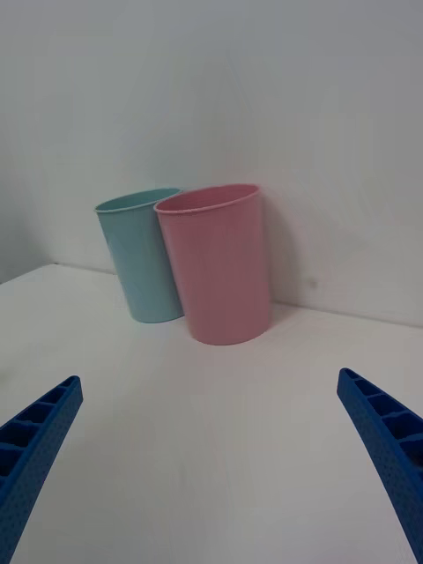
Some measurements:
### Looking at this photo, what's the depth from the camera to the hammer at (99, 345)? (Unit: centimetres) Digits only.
not in the image

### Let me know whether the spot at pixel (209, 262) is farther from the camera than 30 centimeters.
yes

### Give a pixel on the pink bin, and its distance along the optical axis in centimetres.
(218, 263), 49.1 centimeters

